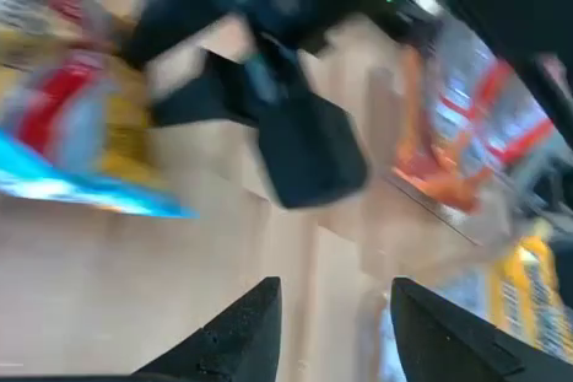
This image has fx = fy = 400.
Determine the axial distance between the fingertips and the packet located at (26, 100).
0.062 m
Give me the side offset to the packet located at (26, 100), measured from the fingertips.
left 0.116 m
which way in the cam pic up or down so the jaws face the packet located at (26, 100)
up
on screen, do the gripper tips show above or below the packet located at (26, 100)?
below
